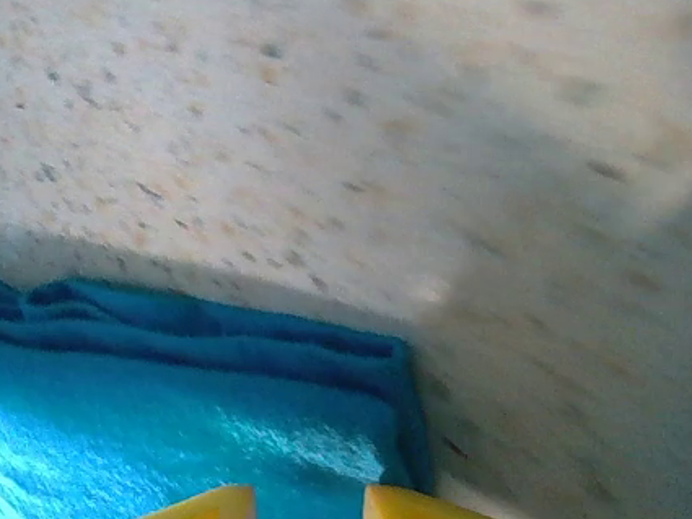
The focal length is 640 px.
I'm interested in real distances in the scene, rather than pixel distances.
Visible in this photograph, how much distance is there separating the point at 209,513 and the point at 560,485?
0.152 ft

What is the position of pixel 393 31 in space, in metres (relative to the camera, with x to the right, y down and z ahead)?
(0.005, -0.026, 0.075)

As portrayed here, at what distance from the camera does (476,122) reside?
0.073 metres

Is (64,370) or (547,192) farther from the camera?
(64,370)

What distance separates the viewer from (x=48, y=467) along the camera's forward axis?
0.143 meters

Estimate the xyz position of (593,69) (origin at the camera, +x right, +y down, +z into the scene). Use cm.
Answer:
(2.4, -1.8, 6.3)

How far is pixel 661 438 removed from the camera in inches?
2.91

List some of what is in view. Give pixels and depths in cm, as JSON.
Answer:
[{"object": "t-shirt", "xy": [153, 405], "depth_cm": 11.9}]

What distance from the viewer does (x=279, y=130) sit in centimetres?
9.3

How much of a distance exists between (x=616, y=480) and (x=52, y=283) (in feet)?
0.429

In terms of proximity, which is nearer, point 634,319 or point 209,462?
point 634,319

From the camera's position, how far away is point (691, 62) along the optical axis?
5.8 cm

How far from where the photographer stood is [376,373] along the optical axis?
0.096 metres

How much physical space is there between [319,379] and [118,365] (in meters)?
0.050

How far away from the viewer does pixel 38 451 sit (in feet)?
0.467

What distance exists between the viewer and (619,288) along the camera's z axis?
2.77 inches

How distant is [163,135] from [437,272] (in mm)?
56

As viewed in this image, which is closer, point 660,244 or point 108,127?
point 660,244
